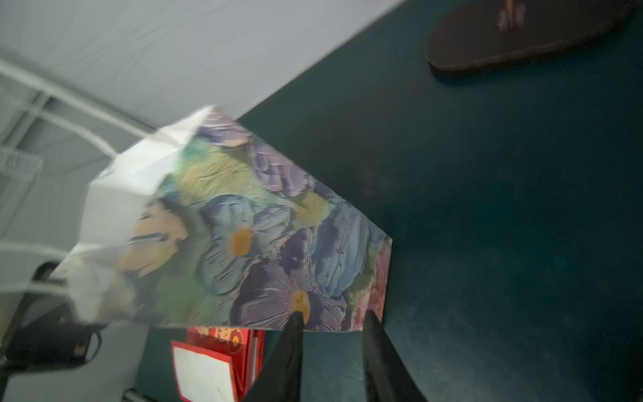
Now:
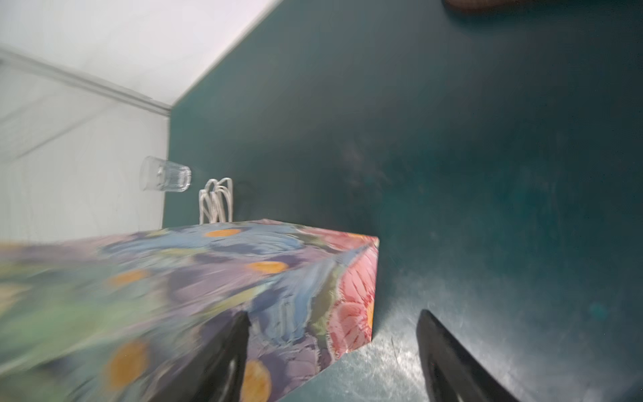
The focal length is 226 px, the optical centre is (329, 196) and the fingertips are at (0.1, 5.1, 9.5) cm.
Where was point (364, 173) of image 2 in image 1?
[376, 184]
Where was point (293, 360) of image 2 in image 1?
[326, 310]
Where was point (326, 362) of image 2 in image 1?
[346, 326]
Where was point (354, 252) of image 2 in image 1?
[378, 235]
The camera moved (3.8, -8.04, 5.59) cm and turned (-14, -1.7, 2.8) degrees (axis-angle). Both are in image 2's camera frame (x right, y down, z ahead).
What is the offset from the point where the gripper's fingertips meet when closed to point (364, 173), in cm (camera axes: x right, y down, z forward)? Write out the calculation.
In image 1: (376, 184)
Lens distortion: small
With the camera's turn undone = (376, 184) rotated by (14, 1.7, -2.8) degrees = (383, 124)
Disparity in y = 124 - 173 = -49 px
Pixels from centre = 124 - 196 = -72 px
Depth = (focal length · move down - pixels from centre · move ahead) / disparity = (226 · (-8.04) - (-72) · 5.59) / (-49) = (-1817.04 - (-402.48)) / (-49) = -1414.56 / (-49) = 28.9 cm
Right of the camera ≈ 4.5 cm
Down from the camera ≈ -2.7 cm
From the fingertips = (right, down, depth) - fingertips = (4.5, -2.7, 28.9) - (0.1, 5.1, 9.5) = (4.4, -7.8, 19.4) cm
Between the fingers? no
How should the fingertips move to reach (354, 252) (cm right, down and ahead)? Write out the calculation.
In image 1: (378, 235)
Lens distortion: small
With the camera's turn undone = (378, 235) rotated by (14, 1.7, -2.8) degrees = (385, 177)
Disparity in y = 177 - 252 = -75 px
Pixels from centre = 177 - 196 = -19 px
Depth = (focal length · move down - pixels from centre · move ahead) / disparity = (226 · (-8.04) - (-19) · 5.59) / (-75) = (-1817.04 - (-106.21)) / (-75) = -1710.83 / (-75) = 22.8 cm
Right of the camera ≈ 2.5 cm
Down from the camera ≈ 5.3 cm
From the fingertips = (right, down, depth) - fingertips = (2.5, 5.3, 22.8) - (0.1, 5.1, 9.5) = (2.4, 0.2, 13.3) cm
Between the fingers? no
